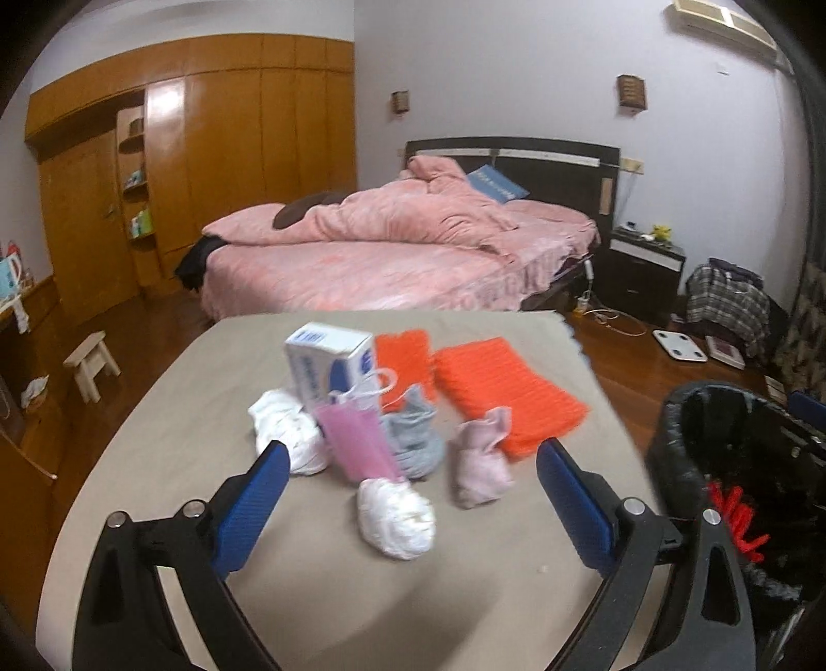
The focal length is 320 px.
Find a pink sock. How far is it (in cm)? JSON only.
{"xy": [483, 465], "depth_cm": 20.9}
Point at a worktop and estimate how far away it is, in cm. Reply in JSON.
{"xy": [171, 413], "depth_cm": 28.6}
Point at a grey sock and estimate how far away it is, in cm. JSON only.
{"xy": [416, 439], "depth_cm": 21.5}
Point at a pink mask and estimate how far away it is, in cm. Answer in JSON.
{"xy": [356, 444], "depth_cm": 18.3}
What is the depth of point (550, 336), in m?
0.414
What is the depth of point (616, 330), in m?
1.441
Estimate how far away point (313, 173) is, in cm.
287.5
